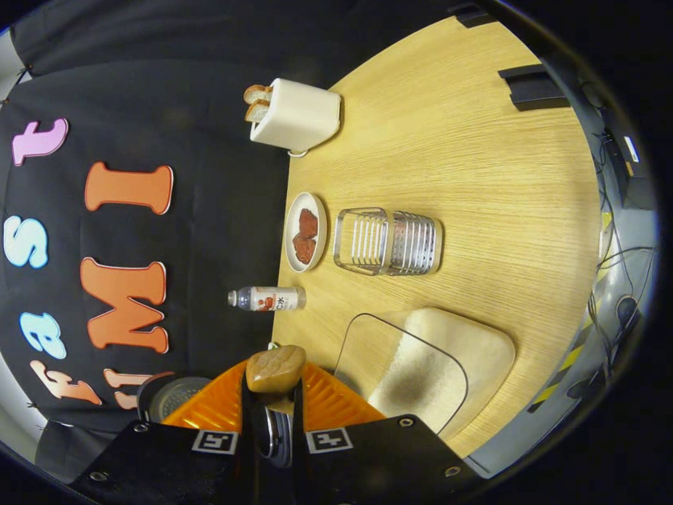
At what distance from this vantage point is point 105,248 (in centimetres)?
53.0

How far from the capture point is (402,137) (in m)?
0.348

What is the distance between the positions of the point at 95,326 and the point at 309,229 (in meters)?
0.790

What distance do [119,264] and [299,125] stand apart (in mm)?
676

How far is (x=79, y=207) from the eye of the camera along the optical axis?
0.457 metres

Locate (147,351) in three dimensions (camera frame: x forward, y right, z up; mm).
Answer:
(642, -621, -406)

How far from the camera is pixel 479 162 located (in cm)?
23.8

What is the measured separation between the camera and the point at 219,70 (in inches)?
23.43

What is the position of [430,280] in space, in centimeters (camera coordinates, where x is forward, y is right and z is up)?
(30.9, 12.1, -3.9)

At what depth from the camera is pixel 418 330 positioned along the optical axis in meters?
0.289

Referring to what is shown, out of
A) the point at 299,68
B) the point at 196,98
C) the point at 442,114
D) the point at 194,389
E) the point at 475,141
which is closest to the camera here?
the point at 475,141

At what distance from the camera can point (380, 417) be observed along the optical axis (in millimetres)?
86

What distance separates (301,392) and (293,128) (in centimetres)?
50.5

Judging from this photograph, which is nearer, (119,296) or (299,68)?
(119,296)

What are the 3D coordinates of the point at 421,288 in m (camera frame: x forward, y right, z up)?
(0.322, 0.114, -0.052)

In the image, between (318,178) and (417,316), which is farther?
(318,178)

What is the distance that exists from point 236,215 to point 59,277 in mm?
659

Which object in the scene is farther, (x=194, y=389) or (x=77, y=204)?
(x=77, y=204)

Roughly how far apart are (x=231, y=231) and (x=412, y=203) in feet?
1.928

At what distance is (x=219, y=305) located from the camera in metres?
0.759

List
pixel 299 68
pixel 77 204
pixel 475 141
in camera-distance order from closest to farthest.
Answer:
pixel 475 141 → pixel 77 204 → pixel 299 68

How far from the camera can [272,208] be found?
0.797 m

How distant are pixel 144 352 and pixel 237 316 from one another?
38.2cm
